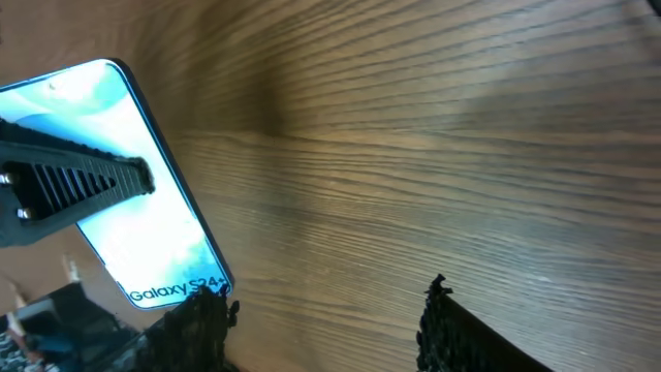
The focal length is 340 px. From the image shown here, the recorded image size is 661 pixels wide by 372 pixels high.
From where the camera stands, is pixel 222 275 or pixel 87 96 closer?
pixel 87 96

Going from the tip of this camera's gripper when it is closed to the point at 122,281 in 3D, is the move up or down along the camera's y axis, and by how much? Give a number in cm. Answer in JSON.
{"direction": "down", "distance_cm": 3.0}

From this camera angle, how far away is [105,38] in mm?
406

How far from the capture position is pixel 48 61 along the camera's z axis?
523 mm

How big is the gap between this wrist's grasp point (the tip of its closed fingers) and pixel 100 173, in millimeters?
144

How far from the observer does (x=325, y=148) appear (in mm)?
273

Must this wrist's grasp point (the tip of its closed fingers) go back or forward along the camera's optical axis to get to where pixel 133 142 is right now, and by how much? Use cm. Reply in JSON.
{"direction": "forward", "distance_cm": 8.0}

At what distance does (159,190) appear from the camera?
0.189 meters

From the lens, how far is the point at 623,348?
7.83 inches

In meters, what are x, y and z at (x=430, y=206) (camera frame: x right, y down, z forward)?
(0.073, 0.016, 0.238)

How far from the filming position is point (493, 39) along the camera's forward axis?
0.184 metres

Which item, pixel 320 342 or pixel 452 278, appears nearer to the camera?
pixel 452 278

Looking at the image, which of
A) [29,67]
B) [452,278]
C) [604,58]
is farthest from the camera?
[29,67]

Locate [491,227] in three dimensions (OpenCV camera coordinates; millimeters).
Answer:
(107, 29, 219)

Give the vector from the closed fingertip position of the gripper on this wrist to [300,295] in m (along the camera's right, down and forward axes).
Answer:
(-0.029, 0.082, 0.259)

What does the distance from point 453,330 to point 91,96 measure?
18.6 cm

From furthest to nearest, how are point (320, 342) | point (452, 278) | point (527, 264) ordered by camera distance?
point (320, 342) > point (452, 278) > point (527, 264)

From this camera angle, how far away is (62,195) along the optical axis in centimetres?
17.3

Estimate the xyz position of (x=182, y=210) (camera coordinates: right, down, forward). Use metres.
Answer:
(-0.085, 0.015, 0.195)

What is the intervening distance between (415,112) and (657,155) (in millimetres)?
123

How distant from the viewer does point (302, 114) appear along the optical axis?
275 mm

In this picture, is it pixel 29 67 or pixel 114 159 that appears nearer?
pixel 114 159

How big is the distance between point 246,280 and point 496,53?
1.137ft

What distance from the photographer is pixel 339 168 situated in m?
0.272

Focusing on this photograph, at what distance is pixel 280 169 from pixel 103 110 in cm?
16.1

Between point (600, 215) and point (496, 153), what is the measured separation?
0.063 m

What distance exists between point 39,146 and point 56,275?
34.04 inches
